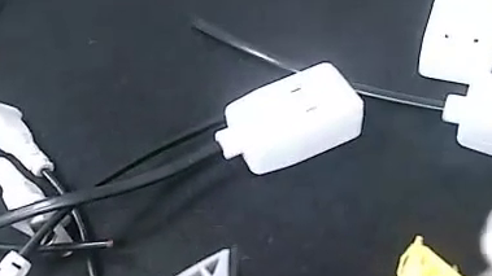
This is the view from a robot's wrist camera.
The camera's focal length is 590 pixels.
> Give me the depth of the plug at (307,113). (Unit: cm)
23.1
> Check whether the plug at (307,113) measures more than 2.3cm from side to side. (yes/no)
yes
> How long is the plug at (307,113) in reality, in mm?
57
